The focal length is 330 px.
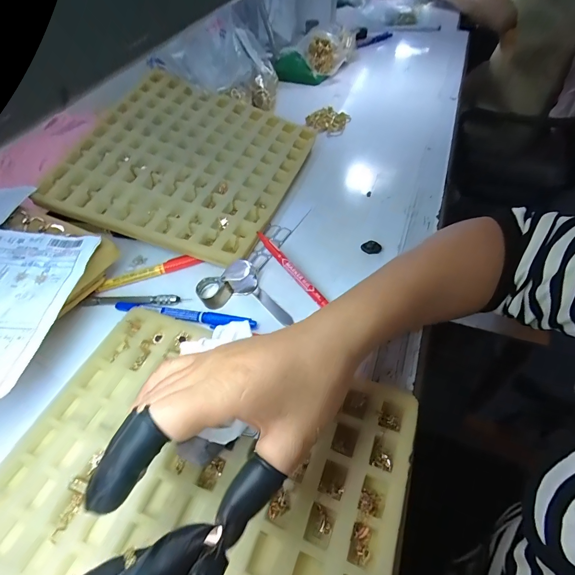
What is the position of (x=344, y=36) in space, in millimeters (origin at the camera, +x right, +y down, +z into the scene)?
(104, -459, 611)

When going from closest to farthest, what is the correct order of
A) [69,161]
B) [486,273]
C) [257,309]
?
[486,273] < [257,309] < [69,161]

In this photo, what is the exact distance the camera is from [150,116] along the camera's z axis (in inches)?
17.49

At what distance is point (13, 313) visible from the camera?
0.828 feet

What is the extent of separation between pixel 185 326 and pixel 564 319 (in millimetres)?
293

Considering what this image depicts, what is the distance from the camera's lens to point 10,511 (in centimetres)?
21.6

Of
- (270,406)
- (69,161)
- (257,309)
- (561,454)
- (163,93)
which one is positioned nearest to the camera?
(270,406)

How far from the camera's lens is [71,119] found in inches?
20.39

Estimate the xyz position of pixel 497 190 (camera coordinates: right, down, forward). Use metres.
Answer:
(0.727, -0.336, 1.156)

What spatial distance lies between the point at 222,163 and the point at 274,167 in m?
0.065

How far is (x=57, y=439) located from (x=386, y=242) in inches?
29.57

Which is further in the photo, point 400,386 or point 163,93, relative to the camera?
point 163,93

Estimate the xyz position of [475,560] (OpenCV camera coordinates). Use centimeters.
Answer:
(18.8, 27.4, 33.4)

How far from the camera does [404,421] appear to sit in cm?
22.7

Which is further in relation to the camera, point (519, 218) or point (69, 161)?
point (69, 161)

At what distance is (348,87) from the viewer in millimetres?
612

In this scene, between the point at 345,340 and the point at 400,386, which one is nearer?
the point at 345,340

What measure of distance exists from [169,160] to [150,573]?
0.412 m

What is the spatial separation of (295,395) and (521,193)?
132.0cm

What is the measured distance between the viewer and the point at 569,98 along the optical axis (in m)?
0.925

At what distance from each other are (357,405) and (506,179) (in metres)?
1.185

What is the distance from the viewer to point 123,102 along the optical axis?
1.481ft

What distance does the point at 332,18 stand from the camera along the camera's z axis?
841 millimetres
